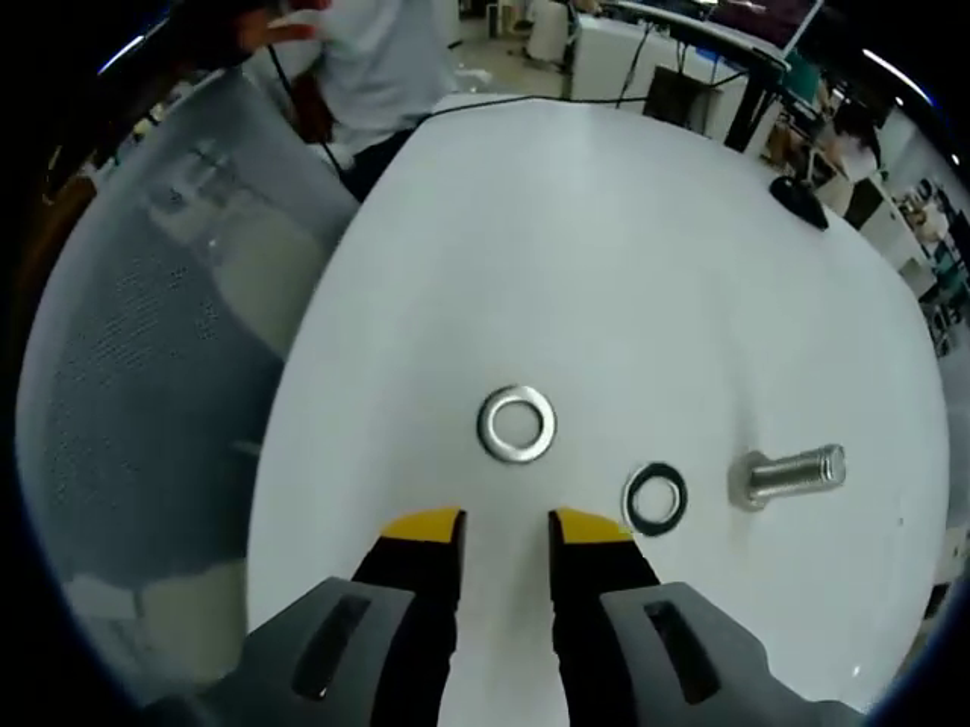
If the arm was aimed at the silver washer near (513,394) but stopped at the large bolt near (760,477), on which side of its target did it miss, left or right?
right
Which side of the large bolt near (760,477), left or right as the camera sees it, would you poke so that it slides farther from the silver washer near (513,394)?
left
With the least rotation, the arm should get the small washer near (658,470) off the edge of the image. Should the camera yaw left or right?
left
